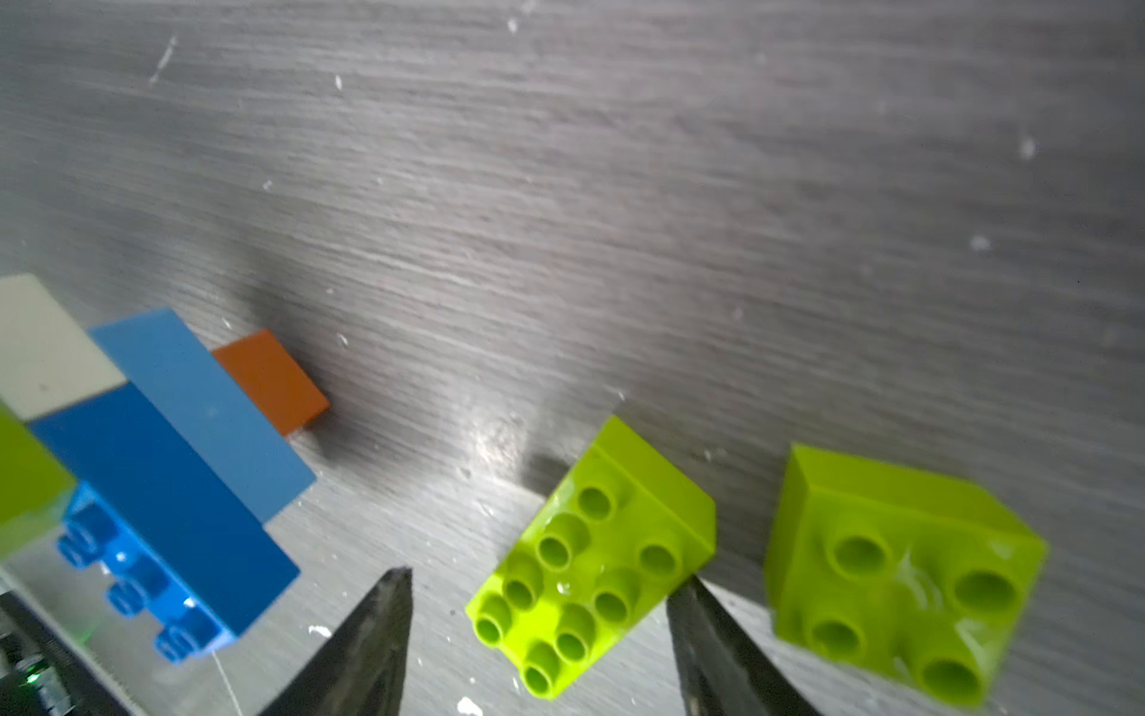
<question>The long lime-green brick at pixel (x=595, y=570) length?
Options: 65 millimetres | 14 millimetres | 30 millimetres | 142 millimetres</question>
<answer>65 millimetres</answer>
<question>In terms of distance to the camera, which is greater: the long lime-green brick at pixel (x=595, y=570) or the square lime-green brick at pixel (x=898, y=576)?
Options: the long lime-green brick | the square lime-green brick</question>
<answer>the long lime-green brick</answer>
